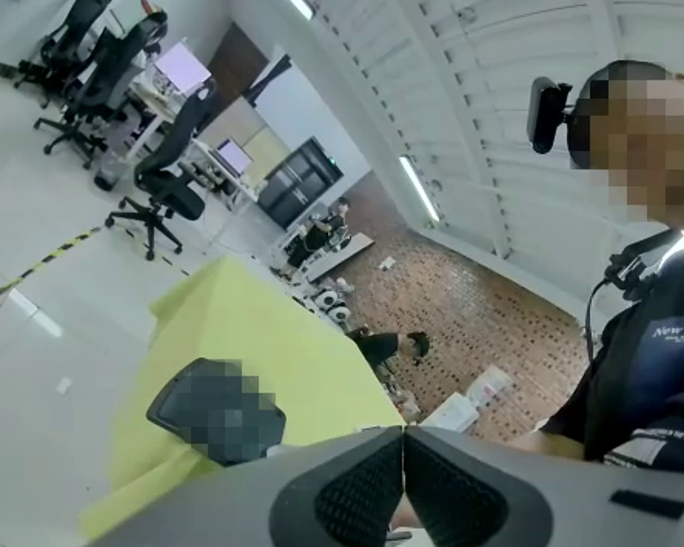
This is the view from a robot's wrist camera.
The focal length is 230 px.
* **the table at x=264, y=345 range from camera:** 1.5 feet.
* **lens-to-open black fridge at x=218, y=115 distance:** Not in frame.
